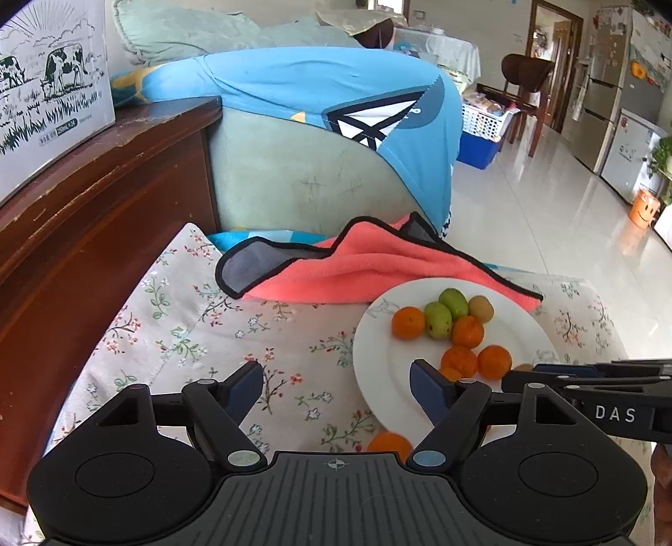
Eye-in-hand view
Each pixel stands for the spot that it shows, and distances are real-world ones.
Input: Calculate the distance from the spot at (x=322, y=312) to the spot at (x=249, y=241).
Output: 109 mm
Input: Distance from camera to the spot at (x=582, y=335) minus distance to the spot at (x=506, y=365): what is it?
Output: 61 mm
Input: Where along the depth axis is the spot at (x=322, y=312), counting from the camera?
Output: 312 mm
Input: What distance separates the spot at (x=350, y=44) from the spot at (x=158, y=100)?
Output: 1494 mm
